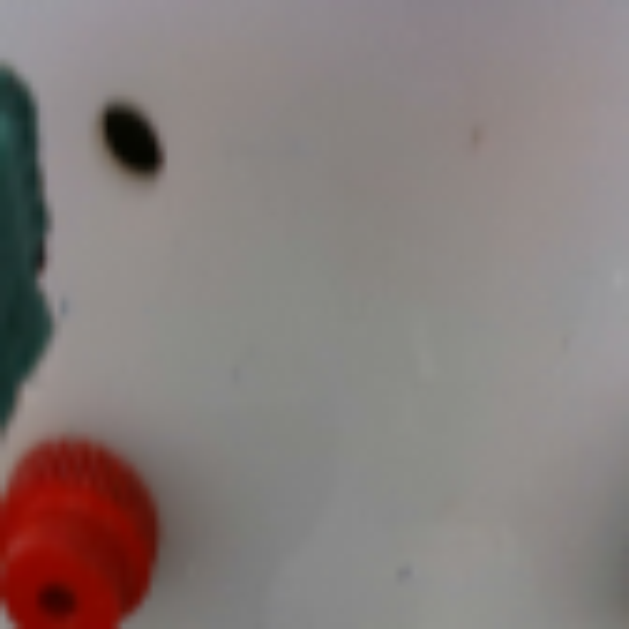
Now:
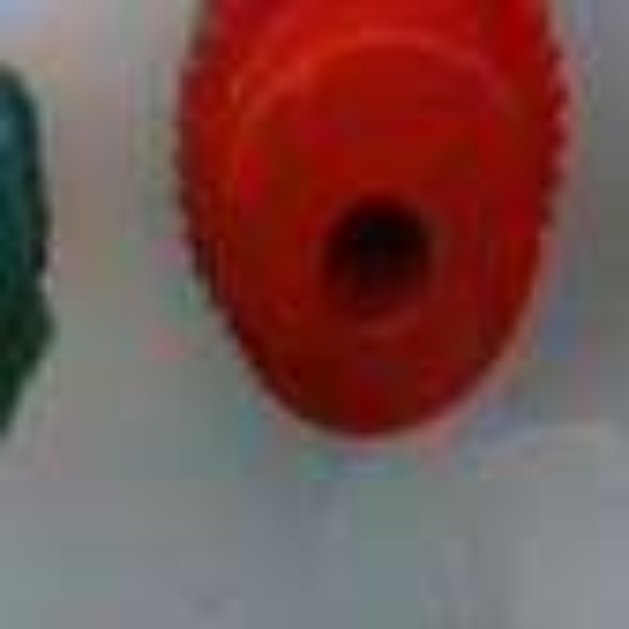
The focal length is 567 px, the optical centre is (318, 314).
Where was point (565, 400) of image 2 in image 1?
out of view
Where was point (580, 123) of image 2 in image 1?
out of view
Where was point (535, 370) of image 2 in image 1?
out of view
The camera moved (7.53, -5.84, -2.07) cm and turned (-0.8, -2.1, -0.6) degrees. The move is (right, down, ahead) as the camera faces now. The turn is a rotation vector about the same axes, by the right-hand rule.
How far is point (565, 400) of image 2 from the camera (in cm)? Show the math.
Match in image 1: out of view, so can't triangulate
Depth by eye ≈ 30.4 cm
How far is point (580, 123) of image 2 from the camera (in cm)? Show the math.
Match in image 1: out of view, so can't triangulate
Depth by eye ≈ 25.5 cm
